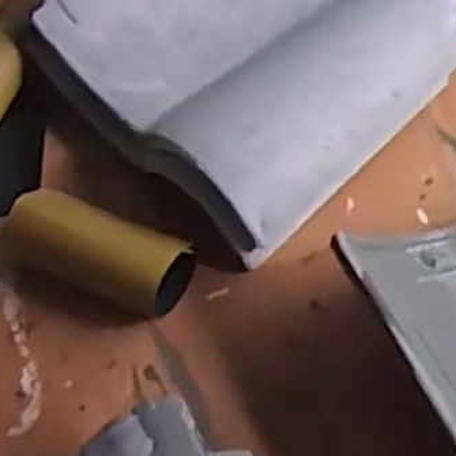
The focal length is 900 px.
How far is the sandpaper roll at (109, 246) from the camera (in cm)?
69.7
